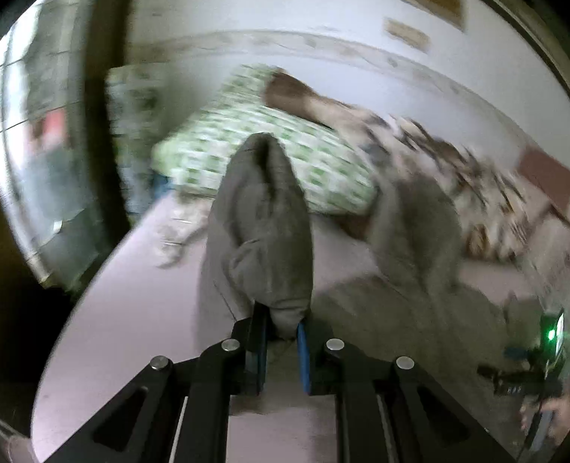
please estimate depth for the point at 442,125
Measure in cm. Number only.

67.9

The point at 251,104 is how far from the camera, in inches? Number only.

21.6

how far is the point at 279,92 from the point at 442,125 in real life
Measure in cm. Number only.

64.9

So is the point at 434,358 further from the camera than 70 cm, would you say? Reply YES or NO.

NO.

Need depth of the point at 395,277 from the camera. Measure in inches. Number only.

16.3

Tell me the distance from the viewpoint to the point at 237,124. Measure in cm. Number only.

50.5

